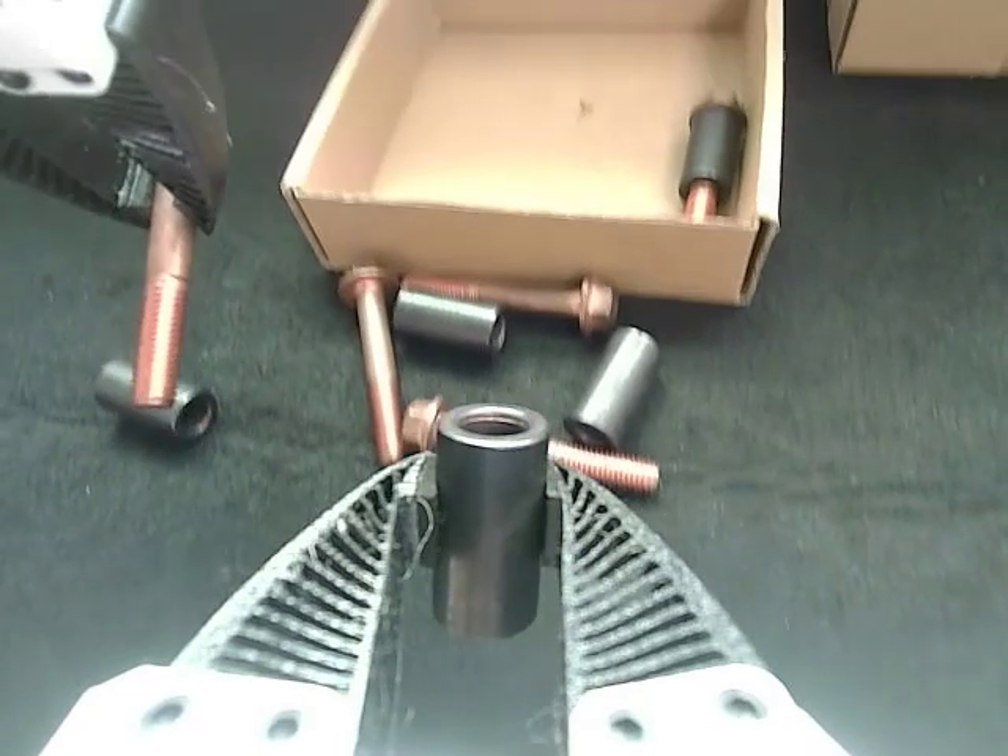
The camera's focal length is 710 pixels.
how wide the sleeve is? Measure in m. Leave out the unit.
Answer: 0.017
length the sleeve please
Measure in m. Leave out the unit.
Answer: 0.040
I'd like the distance from the camera to the box. Measure in m. Leave out the unit.
Answer: 0.223
Straight-line distance, the sleeve at pixel (x=490, y=522) to the box at pixel (x=520, y=237)? Measure in m. Leave out the unit.
Answer: 0.125
camera to the sleeve distance pls
Measure in m. Leave out the unit.
Answer: 0.117
